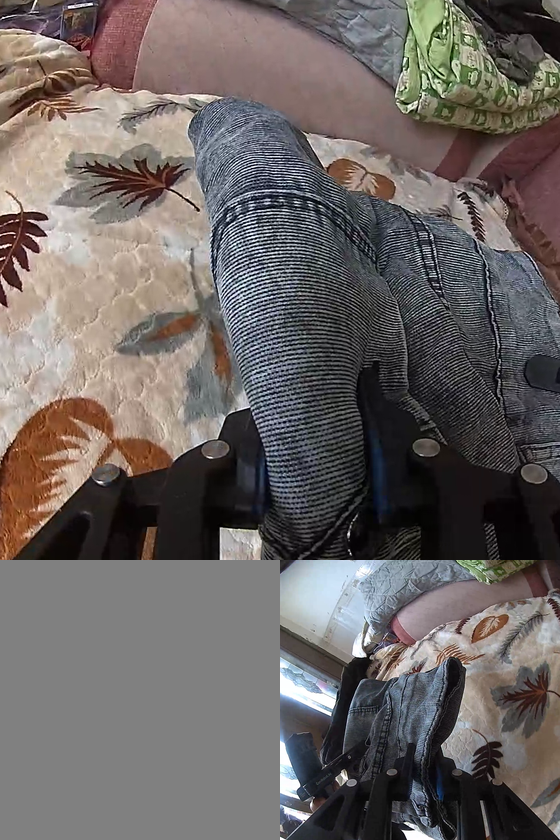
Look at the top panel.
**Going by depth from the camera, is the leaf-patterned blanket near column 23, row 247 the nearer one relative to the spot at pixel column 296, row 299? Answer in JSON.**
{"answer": false}

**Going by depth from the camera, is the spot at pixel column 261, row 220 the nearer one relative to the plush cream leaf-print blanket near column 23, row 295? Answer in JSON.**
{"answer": true}

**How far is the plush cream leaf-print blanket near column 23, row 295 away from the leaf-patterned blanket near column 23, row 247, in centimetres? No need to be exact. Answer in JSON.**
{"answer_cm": 5}

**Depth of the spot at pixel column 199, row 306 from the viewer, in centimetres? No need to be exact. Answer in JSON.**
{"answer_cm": 28}

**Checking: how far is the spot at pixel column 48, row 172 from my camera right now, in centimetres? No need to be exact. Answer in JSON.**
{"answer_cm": 30}

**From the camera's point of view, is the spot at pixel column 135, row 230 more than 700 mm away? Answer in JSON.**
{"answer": false}

